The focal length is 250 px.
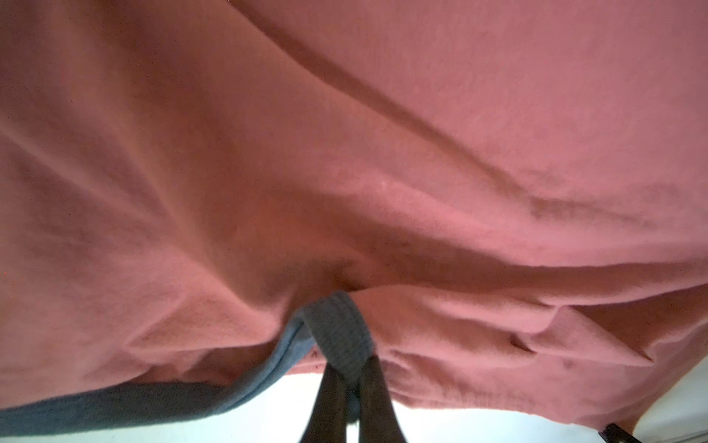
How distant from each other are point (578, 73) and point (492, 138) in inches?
1.74

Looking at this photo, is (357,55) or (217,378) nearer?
(357,55)

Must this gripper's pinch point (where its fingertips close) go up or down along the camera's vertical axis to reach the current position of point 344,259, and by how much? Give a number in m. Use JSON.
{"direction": "up", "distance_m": 0.033}

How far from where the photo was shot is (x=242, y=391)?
0.424 feet

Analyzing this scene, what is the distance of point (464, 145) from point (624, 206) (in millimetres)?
110

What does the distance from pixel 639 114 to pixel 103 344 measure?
262 mm

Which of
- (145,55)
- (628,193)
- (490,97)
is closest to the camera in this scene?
(145,55)

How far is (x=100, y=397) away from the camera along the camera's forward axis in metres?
0.12

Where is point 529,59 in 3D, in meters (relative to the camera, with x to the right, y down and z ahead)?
(0.072, -0.061, 0.100)

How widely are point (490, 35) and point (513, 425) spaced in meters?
0.31

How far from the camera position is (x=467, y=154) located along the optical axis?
109 mm

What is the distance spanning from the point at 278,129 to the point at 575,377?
11.97 inches

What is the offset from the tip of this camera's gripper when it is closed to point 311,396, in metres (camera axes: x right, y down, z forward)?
(-0.025, 0.055, 0.064)

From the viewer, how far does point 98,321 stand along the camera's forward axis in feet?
0.32

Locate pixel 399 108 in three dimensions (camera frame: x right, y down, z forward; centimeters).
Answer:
(1.9, -4.2, 9.9)

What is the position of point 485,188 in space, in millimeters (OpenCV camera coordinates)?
(62, -14, 115)

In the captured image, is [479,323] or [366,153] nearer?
[366,153]

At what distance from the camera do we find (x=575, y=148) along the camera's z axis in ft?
0.39

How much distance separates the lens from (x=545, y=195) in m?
0.12

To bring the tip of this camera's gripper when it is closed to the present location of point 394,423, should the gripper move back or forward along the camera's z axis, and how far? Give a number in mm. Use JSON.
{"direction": "back", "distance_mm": 34}

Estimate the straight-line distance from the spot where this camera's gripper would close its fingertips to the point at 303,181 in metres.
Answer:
0.07

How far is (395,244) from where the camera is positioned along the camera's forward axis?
4.87 inches

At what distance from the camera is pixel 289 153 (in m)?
0.10

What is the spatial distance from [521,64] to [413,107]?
47mm

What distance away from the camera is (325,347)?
0.287 ft

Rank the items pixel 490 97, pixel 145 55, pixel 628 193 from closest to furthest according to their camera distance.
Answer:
1. pixel 145 55
2. pixel 490 97
3. pixel 628 193

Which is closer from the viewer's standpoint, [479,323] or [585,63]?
[585,63]
